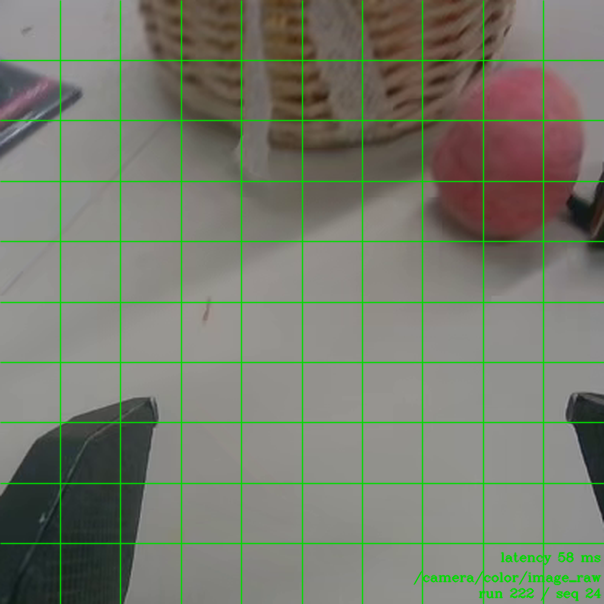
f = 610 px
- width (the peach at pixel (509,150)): 57 millimeters
